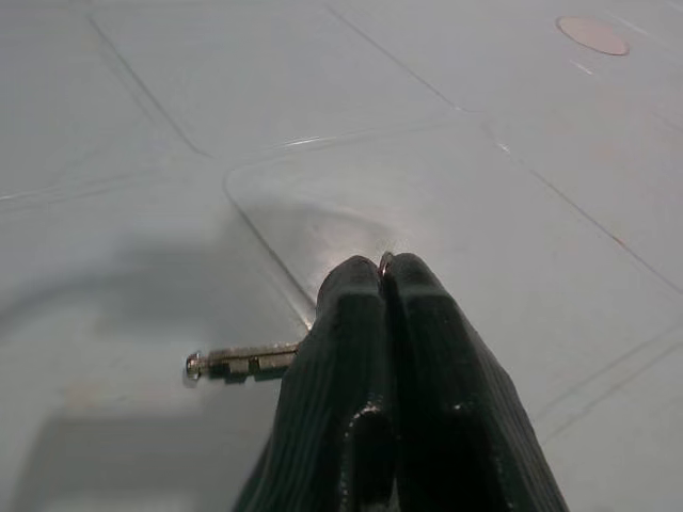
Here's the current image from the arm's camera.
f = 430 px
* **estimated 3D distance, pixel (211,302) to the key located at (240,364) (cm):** 1.8
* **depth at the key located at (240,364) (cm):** 9.5
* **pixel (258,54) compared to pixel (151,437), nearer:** pixel (151,437)
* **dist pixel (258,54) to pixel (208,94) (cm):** 3.6
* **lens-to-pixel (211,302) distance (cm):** 10.4
